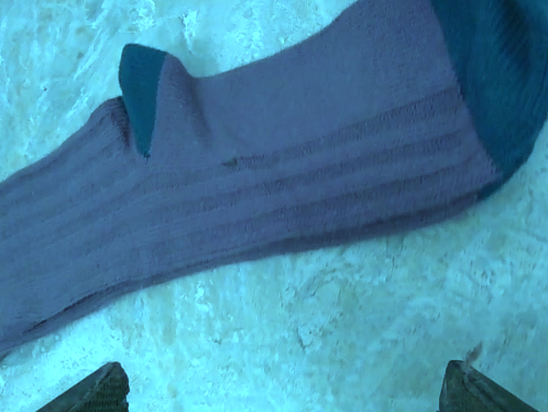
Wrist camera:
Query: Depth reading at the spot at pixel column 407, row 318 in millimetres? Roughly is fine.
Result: 130 mm from the camera.
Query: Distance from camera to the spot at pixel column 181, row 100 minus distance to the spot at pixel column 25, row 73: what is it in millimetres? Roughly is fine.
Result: Estimated -98 mm.
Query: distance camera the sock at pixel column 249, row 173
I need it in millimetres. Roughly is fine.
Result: 160 mm.
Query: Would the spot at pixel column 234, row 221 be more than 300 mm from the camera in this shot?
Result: no
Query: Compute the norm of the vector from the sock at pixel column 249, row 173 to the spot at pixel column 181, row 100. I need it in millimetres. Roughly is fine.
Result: About 43 mm.
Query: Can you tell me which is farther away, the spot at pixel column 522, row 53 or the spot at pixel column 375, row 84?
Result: The spot at pixel column 375, row 84 is further away.
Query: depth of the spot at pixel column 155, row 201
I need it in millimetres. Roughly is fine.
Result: Looks like 177 mm.
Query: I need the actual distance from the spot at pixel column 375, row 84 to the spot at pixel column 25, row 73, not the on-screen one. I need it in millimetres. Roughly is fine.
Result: Somewhere around 230 mm.
